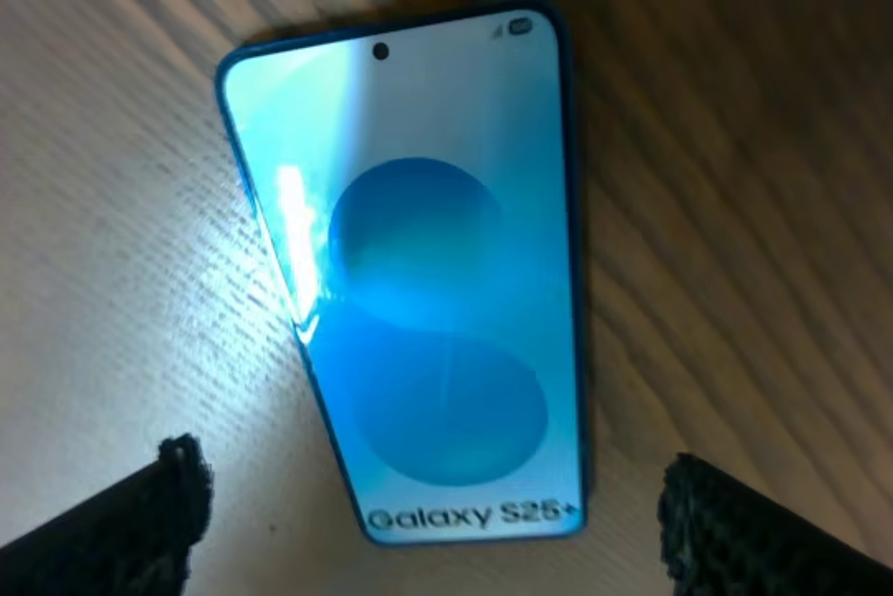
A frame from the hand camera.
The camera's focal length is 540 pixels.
Does the extended centerline of the gripper come within 3 cm of the phone at (x=399, y=123)? True or false? -> false
How far ahead, along the approach direction, is the phone at (x=399, y=123) from the gripper fingers? [centimetres] -> 5.1 cm
